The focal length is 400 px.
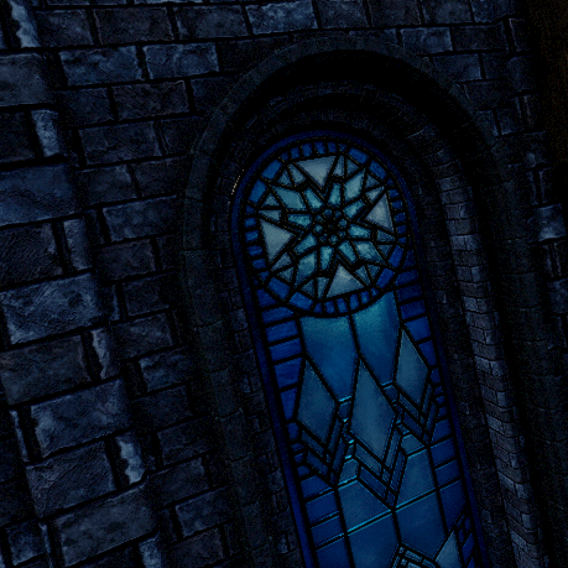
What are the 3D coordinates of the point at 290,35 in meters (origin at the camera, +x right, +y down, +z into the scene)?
(0.04, -1.33, 2.00)

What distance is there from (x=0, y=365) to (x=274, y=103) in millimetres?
1671

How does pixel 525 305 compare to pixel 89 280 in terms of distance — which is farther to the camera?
pixel 525 305

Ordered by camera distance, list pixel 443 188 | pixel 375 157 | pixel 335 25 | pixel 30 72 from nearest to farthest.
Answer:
pixel 30 72 → pixel 335 25 → pixel 443 188 → pixel 375 157

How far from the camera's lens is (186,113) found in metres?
1.91

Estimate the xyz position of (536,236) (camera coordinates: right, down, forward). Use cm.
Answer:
(167, -31, 245)

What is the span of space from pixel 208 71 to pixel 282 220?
0.94m

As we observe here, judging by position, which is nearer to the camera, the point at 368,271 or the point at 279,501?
the point at 279,501

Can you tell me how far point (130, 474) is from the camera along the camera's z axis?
193 centimetres

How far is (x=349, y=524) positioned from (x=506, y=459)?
109cm

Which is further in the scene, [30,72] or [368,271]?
[368,271]

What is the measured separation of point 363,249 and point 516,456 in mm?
1581

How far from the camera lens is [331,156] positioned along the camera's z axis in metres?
2.51

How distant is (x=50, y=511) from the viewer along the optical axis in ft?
6.12

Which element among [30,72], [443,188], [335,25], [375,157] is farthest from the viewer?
[375,157]

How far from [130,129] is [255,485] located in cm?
172

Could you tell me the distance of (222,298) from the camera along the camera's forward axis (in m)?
1.96

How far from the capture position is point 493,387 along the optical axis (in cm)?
244

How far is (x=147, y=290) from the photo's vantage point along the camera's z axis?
194 centimetres

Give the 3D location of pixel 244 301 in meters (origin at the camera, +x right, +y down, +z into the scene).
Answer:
(-0.23, 0.09, 2.45)

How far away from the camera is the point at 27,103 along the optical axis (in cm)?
171

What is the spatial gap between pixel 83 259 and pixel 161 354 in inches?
21.9

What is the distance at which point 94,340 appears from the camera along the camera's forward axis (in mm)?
1846
